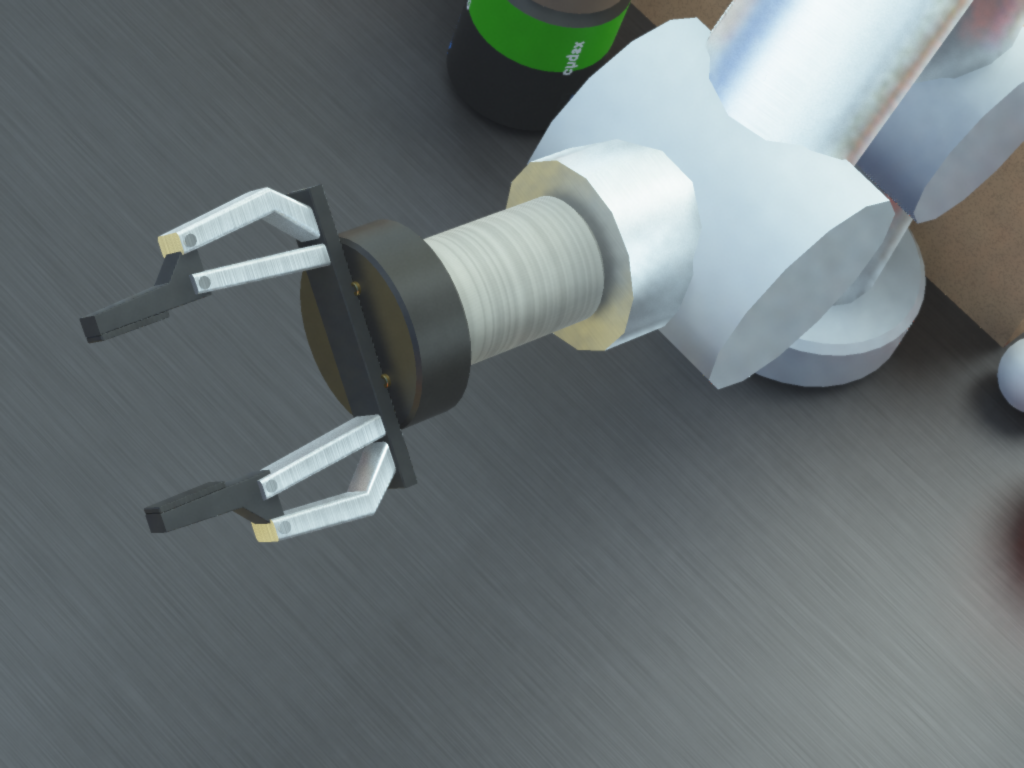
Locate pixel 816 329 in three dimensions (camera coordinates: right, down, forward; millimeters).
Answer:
(149, -27, 1351)

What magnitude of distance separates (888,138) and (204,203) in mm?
336

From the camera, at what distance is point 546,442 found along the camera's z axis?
4.308 ft

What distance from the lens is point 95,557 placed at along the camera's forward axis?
1.213m

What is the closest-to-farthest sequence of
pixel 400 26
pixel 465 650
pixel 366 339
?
pixel 366 339 → pixel 465 650 → pixel 400 26

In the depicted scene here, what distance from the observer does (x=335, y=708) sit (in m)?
1.201

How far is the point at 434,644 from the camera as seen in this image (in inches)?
48.52

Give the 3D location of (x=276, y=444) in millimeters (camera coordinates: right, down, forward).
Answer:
(-109, 28, 1272)

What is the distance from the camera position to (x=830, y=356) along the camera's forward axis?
4.430ft

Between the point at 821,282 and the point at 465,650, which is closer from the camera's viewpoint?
the point at 821,282

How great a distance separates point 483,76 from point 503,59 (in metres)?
0.020

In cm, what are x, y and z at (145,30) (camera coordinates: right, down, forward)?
(-18.6, -17.9, 139.7)

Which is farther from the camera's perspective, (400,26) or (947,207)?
(400,26)

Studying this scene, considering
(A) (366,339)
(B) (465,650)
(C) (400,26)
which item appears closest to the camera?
(A) (366,339)

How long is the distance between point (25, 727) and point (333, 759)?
13.2cm

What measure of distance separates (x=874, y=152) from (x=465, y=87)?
25.4cm

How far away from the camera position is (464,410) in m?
1.311

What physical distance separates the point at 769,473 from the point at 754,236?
13.67 inches

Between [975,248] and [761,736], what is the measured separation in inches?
11.90

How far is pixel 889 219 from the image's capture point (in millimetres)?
1056

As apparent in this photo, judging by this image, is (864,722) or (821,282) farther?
(864,722)

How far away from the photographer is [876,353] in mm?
1365

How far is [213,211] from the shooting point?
3.101ft
